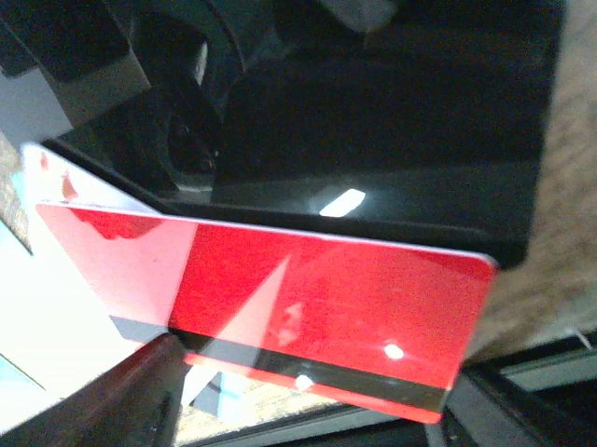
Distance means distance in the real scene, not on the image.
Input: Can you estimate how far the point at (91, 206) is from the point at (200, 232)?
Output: About 2.4 centimetres.
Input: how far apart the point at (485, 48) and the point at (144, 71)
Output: About 4.3 centimetres.
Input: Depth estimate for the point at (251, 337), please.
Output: About 8.3 centimetres.
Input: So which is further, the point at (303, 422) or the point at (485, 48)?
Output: The point at (303, 422).
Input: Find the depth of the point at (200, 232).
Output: About 6.7 centimetres.
